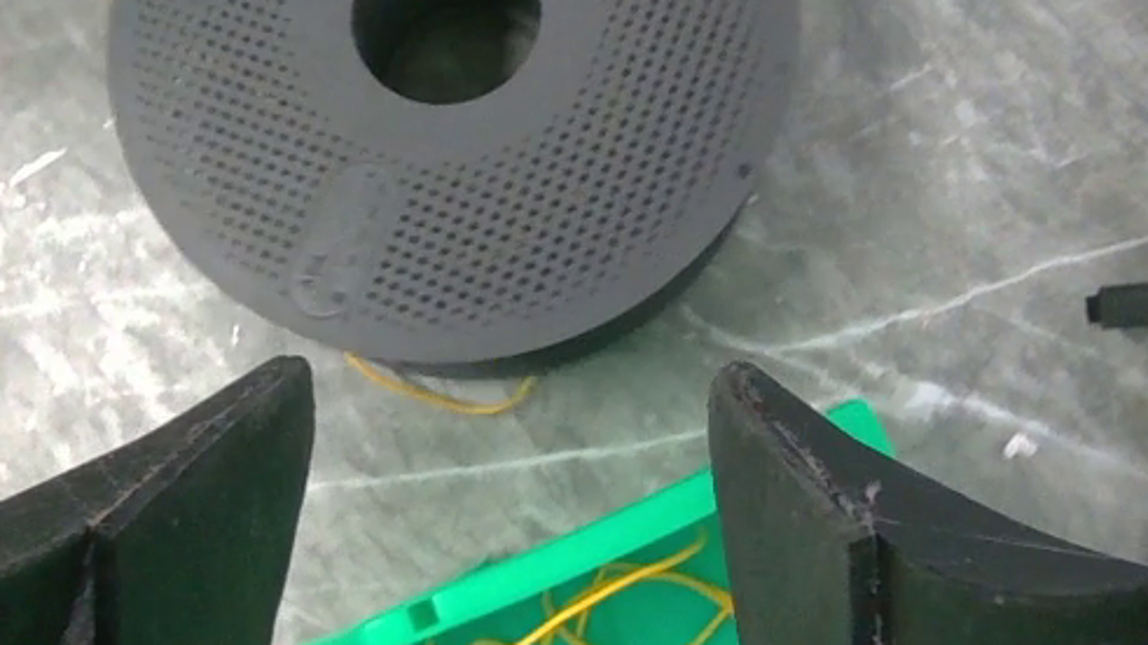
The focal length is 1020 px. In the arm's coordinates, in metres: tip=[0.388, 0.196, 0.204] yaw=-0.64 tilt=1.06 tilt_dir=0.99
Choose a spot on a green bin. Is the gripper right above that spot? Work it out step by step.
Green bin: pixel (597, 555)
Where the gripper would land: (595, 422)
Error right in the image ≈ 0.006 m
Error up in the image ≈ -0.034 m
Image right, in the arm's axes = (cos(yaw), sin(yaw)) = (cos(-0.64), sin(-0.64)) = (0.802, -0.597)
Image up, in the arm's axes = (-sin(yaw), cos(yaw)) = (0.597, 0.802)
Move = error right × image right + error up × image up = 0.006 × (0.802, -0.597) + (-0.034) × (0.597, 0.802) = (-0.015, -0.031) m
New position = tip + move = (0.388, 0.196) + (-0.015, -0.031) = (0.373, 0.165) m
Length of the move = √((-0.015)² + (-0.031)²) = 0.034 m
Lined up (within 0.02 m)? 0.034 ≥ 0.02, so no
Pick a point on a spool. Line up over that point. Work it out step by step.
Spool: pixel (452, 31)
Where the gripper would land: (595, 422)
Error right in the image ≈ -0.049 m
Error up in the image ≈ 0.137 m
Image right, in the arm's axes = (cos(yaw), sin(yaw)) = (cos(-0.64), sin(-0.64)) = (0.802, -0.597)
Image up, in the arm's axes = (-sin(yaw), cos(yaw)) = (0.597, 0.802)
Move = error right × image right + error up × image up = -0.049 × (0.802, -0.597) + 0.137 × (0.597, 0.802) = (0.042, 0.139) m
New position = tip + move = (0.388, 0.196) + (0.042, 0.139) = (0.430, 0.335) m
Length of the move = √(0.042² + 0.139²) = 0.145 m
Already lined up (within 0.02 m)? 0.145 ≥ 0.02, so no
